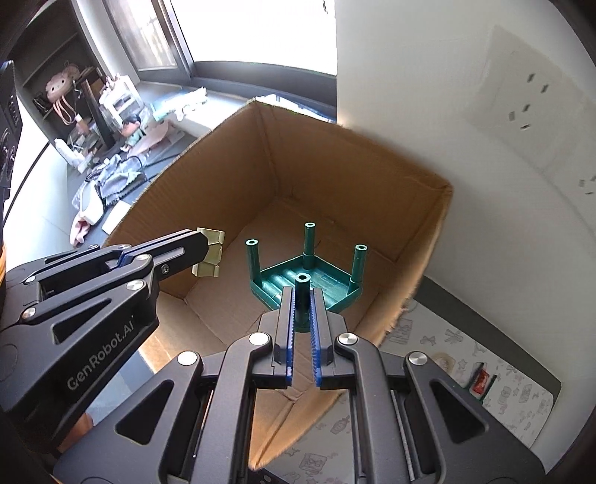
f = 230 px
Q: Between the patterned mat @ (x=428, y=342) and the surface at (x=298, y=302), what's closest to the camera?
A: the surface at (x=298, y=302)
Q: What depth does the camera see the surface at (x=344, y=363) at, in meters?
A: ~0.070 meters
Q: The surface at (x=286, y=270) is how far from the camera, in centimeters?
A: ~16.5 centimeters
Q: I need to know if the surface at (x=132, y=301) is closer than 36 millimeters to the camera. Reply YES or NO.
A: NO
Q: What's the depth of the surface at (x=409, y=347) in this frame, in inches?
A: ~11.7 inches
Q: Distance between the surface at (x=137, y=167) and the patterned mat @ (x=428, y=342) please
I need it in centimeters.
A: ~78.7 centimeters
